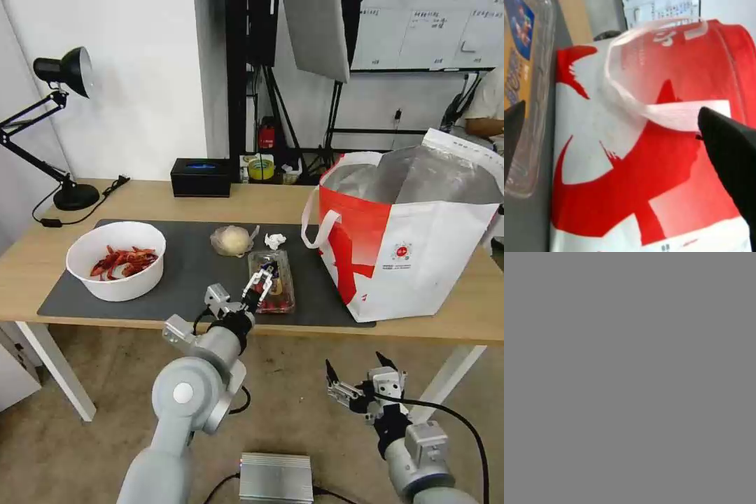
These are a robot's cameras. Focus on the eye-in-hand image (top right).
camera to the takeout bag at pixel (x=649, y=170) distance pls
Answer in millimeters.
275
Check which of the point at (x=567, y=116) and the point at (x=703, y=189) is farther from the camera.
point at (x=567, y=116)
Please compare the point at (x=665, y=230) and the point at (x=604, y=24) and say which is nearer to the camera.
point at (x=665, y=230)
What's the distance to the point at (x=687, y=131) from the camera position (millimeters)?
274
What's the range from the camera to the point at (x=751, y=205) (millimeters)?
96
From the takeout bag at pixel (x=649, y=170), how far is the point at (x=751, y=205) (millimeters)?
181
How far is the point at (x=602, y=115) from where the picture was taken (millimeters)?
309
